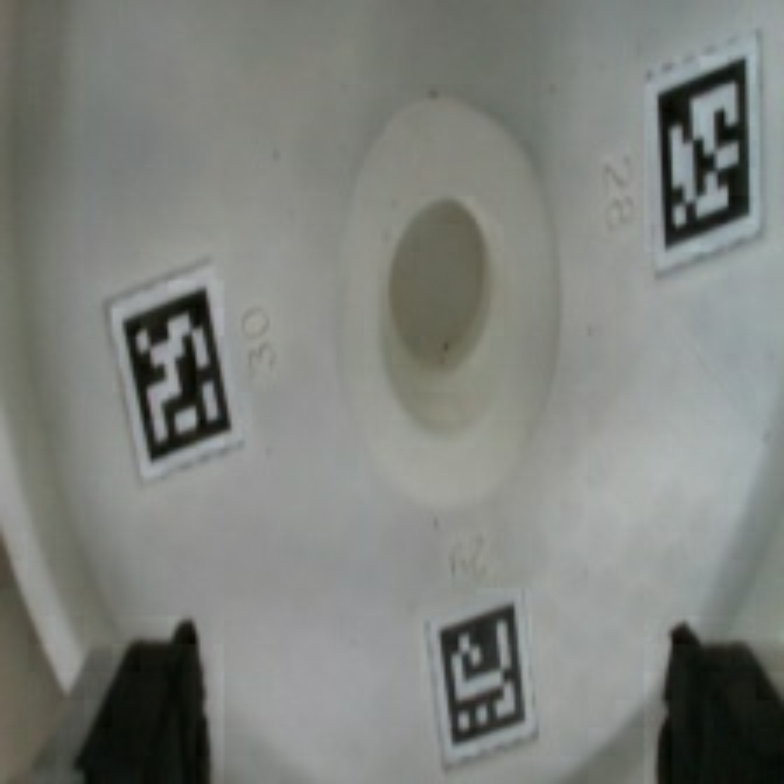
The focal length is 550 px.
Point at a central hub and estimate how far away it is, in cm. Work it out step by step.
Location: (439, 299)
Opposite edges: (390, 285), (484, 285)
Span in the image = 484 - 390 = 94 px
Physical span ≈ 2.2 cm
Depth = focal length × physical span / span in the image = 550 × 2.2 / 94 = 12.9 cm
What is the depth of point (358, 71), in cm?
12.2
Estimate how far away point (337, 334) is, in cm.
12.9
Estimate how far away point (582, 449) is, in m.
0.138
